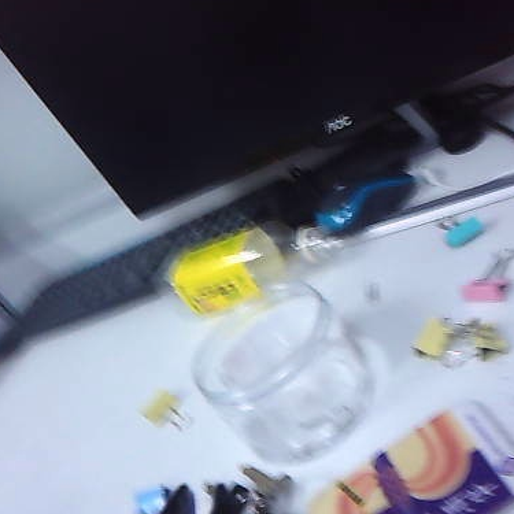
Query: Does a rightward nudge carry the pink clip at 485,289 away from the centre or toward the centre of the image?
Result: away from the centre
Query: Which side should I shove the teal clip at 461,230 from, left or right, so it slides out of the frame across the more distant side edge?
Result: right
